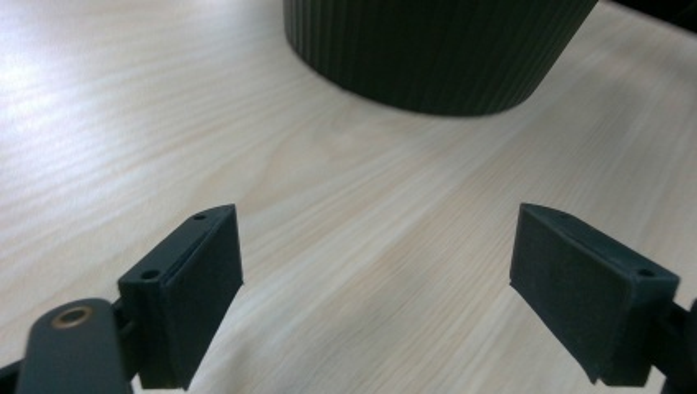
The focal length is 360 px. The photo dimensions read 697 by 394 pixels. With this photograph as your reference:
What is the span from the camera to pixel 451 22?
176 mm

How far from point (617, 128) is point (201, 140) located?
271 millimetres

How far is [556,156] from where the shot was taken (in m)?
0.215

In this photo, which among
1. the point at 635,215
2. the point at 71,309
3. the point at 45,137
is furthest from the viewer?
the point at 635,215

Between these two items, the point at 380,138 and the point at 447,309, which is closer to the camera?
the point at 447,309

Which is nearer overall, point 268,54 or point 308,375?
point 308,375

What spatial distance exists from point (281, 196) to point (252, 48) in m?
0.131

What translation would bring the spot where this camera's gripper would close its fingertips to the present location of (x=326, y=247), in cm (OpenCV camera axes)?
(-1.9, 1.4, 3.7)

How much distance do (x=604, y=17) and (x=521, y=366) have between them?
1.438 feet

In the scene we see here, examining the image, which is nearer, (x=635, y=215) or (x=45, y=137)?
(x=45, y=137)

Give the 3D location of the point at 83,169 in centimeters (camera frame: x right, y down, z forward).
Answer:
(-11.7, -1.2, 15.6)

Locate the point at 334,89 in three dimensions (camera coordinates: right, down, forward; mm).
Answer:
(-9, -68, 224)

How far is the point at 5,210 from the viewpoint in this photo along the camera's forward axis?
0.452 feet

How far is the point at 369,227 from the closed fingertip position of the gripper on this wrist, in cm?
4.7

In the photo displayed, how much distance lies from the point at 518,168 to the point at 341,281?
128 mm

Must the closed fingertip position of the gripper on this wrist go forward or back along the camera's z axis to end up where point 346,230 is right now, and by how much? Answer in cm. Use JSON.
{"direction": "forward", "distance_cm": 4.4}

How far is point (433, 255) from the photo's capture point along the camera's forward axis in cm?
15.6

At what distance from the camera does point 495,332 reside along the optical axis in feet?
0.450

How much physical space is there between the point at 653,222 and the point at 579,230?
16.1 cm

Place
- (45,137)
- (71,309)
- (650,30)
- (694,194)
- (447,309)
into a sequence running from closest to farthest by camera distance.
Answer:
(71,309), (447,309), (45,137), (694,194), (650,30)

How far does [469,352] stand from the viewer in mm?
130

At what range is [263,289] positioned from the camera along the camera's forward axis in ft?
0.439

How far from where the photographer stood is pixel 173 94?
0.648ft

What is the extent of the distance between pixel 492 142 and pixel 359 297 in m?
0.134

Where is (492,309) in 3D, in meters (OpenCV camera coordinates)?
(0.058, 0.045, 0.143)

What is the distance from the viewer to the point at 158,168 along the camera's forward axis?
163 mm

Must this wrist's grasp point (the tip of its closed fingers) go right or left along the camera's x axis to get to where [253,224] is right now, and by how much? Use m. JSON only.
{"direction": "left", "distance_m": 0.050}
